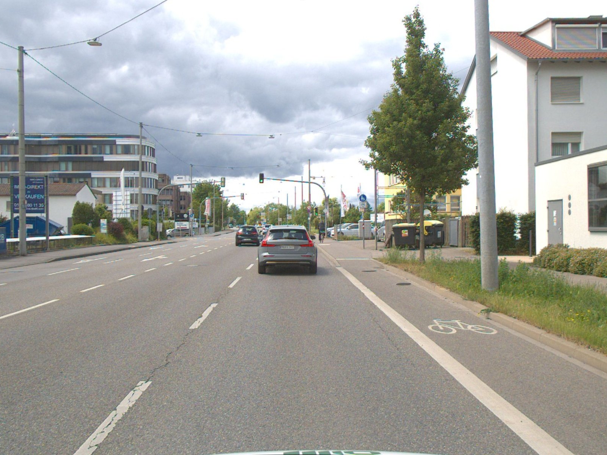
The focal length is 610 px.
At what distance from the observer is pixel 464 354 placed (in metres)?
7.15

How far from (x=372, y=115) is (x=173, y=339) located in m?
15.9

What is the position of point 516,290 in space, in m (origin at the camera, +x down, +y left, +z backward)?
(1.23, -4.37, -12.60)

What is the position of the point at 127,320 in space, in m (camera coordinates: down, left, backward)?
(1.36, 2.71, -9.40)

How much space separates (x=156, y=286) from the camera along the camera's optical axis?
14726mm

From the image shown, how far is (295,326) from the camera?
9.09 m

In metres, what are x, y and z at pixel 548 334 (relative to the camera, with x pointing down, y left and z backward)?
(1.36, -3.28, -8.21)

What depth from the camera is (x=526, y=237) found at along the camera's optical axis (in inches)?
1102

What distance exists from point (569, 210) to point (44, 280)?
17906mm

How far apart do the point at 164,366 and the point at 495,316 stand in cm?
609

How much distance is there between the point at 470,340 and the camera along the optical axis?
8.14m

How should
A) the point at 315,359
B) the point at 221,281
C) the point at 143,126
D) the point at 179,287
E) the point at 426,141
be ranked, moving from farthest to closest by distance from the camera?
the point at 143,126 > the point at 426,141 > the point at 221,281 > the point at 179,287 > the point at 315,359

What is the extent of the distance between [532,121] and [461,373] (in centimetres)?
2713

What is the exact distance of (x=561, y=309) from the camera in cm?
957

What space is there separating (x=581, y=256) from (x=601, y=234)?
2.86m

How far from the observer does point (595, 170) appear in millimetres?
20796

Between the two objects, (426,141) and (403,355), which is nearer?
(403,355)

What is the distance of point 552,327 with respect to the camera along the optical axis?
27.1 feet

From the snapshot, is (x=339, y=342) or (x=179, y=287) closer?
(x=339, y=342)

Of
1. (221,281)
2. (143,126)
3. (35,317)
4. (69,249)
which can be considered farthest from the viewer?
(143,126)

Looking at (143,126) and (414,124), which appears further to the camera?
(143,126)

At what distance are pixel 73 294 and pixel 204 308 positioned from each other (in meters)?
3.62

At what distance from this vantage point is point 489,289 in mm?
12498
